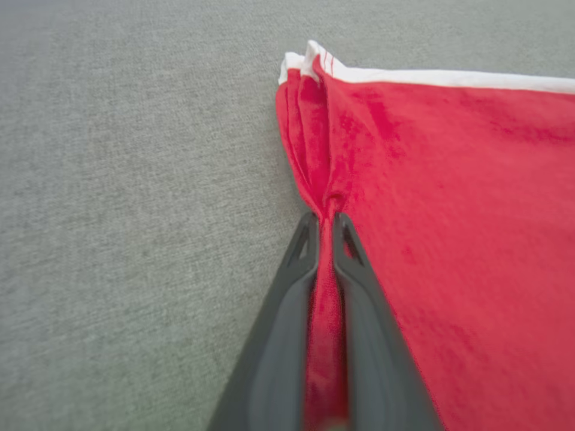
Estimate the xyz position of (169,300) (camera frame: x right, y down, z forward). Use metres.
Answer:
(-0.038, 0.028, 0.100)

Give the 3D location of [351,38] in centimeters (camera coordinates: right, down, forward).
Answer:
(4.2, -11.7, 18.5)

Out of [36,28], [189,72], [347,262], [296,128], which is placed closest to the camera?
[347,262]

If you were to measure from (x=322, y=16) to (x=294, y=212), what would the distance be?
162mm

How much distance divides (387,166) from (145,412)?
11.8cm

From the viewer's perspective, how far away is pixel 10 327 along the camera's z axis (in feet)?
0.311

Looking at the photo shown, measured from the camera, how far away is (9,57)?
15.9 centimetres

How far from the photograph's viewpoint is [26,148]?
127 millimetres

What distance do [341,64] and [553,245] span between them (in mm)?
131

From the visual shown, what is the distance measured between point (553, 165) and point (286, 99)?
0.432ft

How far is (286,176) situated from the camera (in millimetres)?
125

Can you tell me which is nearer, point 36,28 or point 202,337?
point 202,337

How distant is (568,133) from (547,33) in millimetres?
163

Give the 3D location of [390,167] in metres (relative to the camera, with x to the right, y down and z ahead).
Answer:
(0.044, -0.021, 0.121)

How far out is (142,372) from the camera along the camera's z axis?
91mm

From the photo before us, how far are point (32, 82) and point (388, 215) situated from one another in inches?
7.17

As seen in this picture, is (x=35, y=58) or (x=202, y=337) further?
(x=35, y=58)

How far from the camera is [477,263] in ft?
0.333

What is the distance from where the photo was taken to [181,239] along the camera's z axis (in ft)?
0.361

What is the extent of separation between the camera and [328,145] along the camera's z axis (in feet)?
0.401

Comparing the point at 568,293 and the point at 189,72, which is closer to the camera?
the point at 568,293

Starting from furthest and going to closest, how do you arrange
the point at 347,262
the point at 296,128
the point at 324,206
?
1. the point at 296,128
2. the point at 324,206
3. the point at 347,262

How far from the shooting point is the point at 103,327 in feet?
0.314
